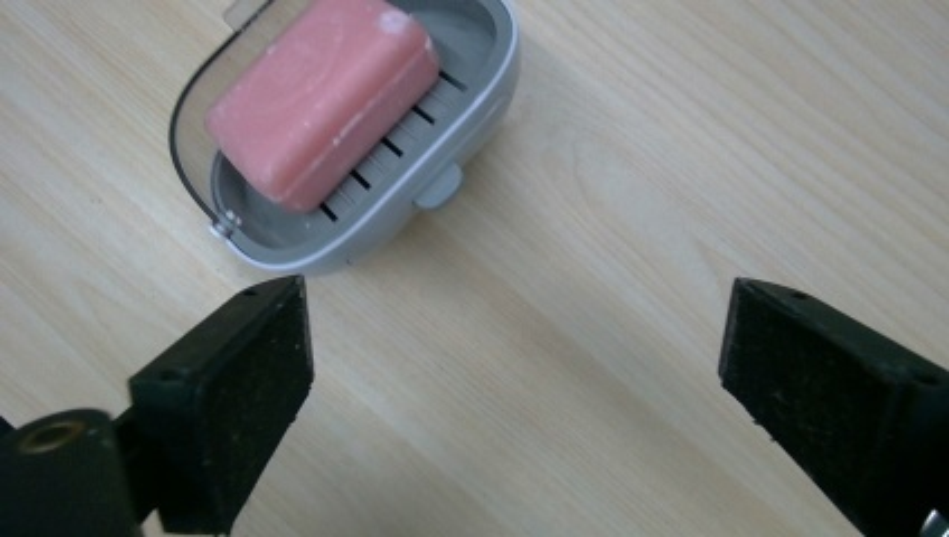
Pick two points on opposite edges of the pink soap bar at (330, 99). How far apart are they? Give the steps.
Physical size ≈ 4.8 cm
Opposite edges: (271, 43), (375, 142)
Apparent size = √((375 − 271)² + (142 − 43)²) = 144 px
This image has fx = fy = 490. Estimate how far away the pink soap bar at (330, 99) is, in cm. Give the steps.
Distance = focal length × physical size / apparent size = 490 × 4.8 / 144 = 16.3 cm
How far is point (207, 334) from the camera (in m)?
0.072
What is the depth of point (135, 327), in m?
0.215
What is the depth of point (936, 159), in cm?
21.8
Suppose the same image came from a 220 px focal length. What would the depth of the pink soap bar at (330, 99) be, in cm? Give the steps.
Distance = focal length × physical size / apparent size = 220 × 4.8 / 144 = 7.3 cm
